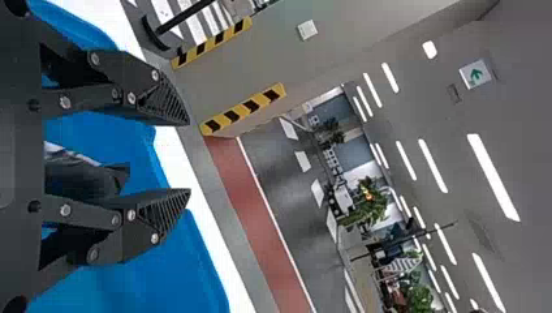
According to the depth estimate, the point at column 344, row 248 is 7.33 m from the camera.
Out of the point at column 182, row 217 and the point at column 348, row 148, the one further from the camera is the point at column 348, row 148.
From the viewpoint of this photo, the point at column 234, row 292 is 0.44 m away.
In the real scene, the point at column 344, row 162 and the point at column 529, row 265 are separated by 9.92 m, point to point.
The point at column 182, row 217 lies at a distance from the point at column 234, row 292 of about 0.22 m.
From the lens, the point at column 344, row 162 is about 13.84 m away.
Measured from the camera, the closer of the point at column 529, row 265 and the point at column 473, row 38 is the point at column 473, row 38.
